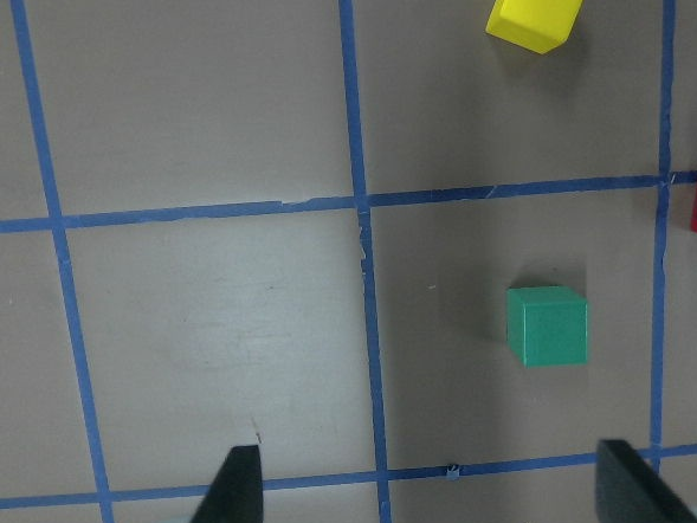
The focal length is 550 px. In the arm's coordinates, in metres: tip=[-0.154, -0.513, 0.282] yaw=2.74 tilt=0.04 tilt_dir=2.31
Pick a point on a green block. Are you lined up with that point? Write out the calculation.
Green block: at (548, 317)
Spot straight below the gripper: (387, 282)
Error right in the image ≈ 0.117 m
Error up in the image ≈ -0.021 m
Image right, in the arm's axes = (cos(yaw), sin(yaw)) = (cos(2.74), sin(2.74)) = (-0.920, 0.391)
Image up, in the arm's axes = (-sin(yaw), cos(yaw)) = (-0.391, -0.920)
Move = error right × image right + error up × image up = 0.117 × (-0.920, 0.391) + (-0.021) × (-0.391, -0.920) = (-0.099, 0.065) m
Goal = tip + move = (-0.154, -0.513) + (-0.099, 0.065) = (-0.253, -0.448) m
Length of the move = √((-0.099)² + 0.065²) = 0.118 m
Lined up (within 0.02 m)? 0.118 ≥ 0.02, so no
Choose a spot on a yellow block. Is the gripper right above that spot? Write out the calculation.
Yellow block: at (537, 4)
Spot straight below the gripper: (387, 282)
Error right in the image ≈ 0.102 m
Error up in the image ≈ 0.197 m
Image right, in the arm's axes = (cos(yaw), sin(yaw)) = (cos(2.74), sin(2.74)) = (-0.920, 0.391)
Image up, in the arm's axes = (-sin(yaw), cos(yaw)) = (-0.391, -0.920)
Move = error right × image right + error up × image up = 0.102 × (-0.920, 0.391) + 0.197 × (-0.391, -0.920) = (-0.171, -0.141) m
Goal = tip + move = (-0.154, -0.513) + (-0.171, -0.141) = (-0.325, -0.654) m
Length of the move = √((-0.171)² + (-0.141)²) = 0.222 m
Lined up (within 0.02 m)? 0.222 ≥ 0.02, so no
